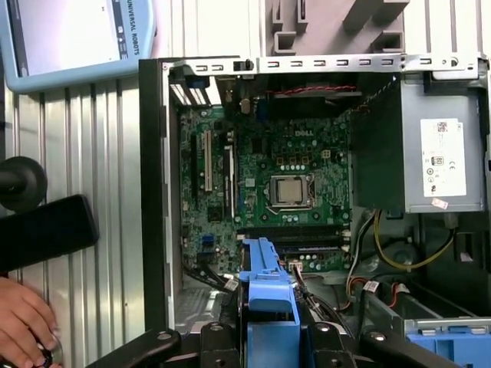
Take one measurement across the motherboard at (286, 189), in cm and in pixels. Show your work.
Real span: about 24.5 cm
Endpoints: (181, 190), (349, 189)
Span in pixels = sqrt((349 - 181)^2 + (190 - 189)^2) = 168 px
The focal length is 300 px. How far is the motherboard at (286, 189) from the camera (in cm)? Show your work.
Distance = focal length * real span / span in pixels = 300 * 24.5 / 168 = 43.8 cm
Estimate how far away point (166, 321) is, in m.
0.284
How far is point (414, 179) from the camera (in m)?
0.302
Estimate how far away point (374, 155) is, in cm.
37.1
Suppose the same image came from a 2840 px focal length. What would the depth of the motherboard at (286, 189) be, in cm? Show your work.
Distance = focal length * real span / span in pixels = 2840 * 24.5 / 168 = 414.2 cm
